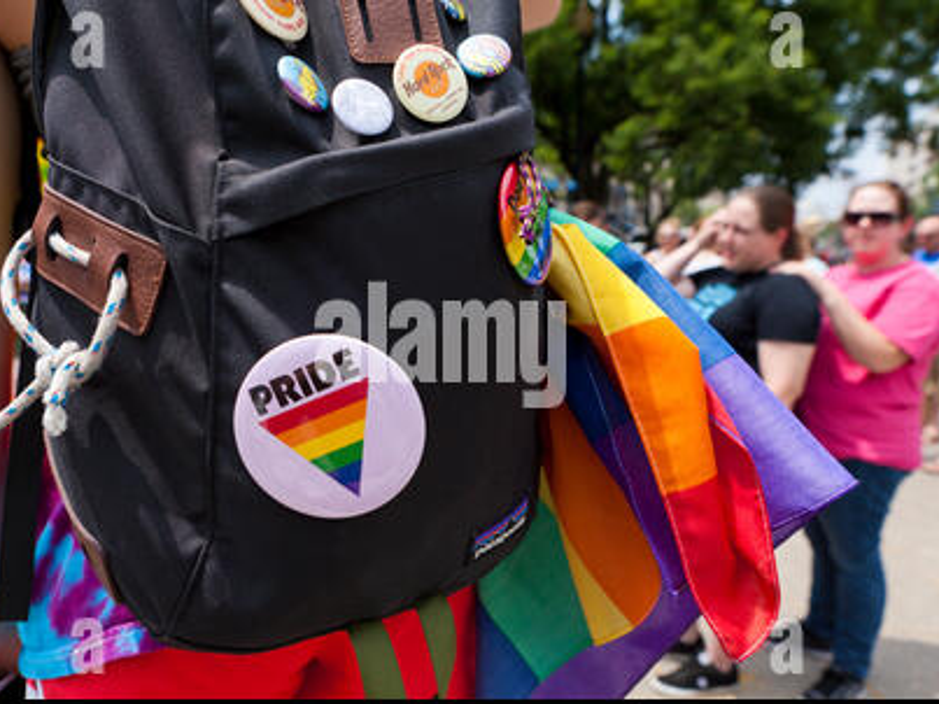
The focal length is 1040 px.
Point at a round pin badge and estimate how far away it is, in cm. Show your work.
Location: (329, 425)
Opposite edges: (241, 385), (418, 465)
Span in pixels = √((418 − 241)² + (465 − 385)²) = 194 px
Real span ≈ 9.5 cm
Depth = focal length × real span ÷ span in pixels = 1040 × 9.5 ÷ 194 = 50.9 cm
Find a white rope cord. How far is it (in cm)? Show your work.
Location: (50, 357)
Opposite edges: (45, 430), (71, 243)
Span in pixels = √((71 − 45)² + (430 − 243)²) = 189 px
Real span ≈ 9.0 cm
Depth = focal length × real span ÷ span in pixels = 1040 × 9.0 ÷ 189 = 49.5 cm
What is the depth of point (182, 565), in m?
0.513
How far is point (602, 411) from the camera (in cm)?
62.6
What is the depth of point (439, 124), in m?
0.523
